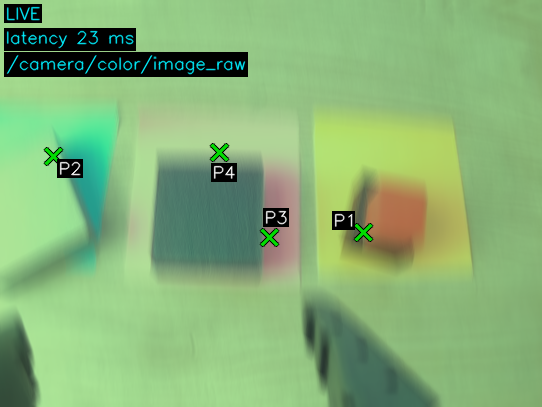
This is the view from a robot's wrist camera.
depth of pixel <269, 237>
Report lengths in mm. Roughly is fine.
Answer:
304 mm.
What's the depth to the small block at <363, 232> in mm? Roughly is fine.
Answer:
Estimated at 285 mm.
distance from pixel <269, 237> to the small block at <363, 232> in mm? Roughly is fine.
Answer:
Straight line: 83 mm.
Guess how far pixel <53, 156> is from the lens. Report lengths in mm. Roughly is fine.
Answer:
288 mm.
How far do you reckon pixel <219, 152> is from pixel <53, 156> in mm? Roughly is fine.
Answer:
Roughly 148 mm.
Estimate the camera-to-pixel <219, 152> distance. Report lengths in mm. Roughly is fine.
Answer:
It's about 328 mm away.
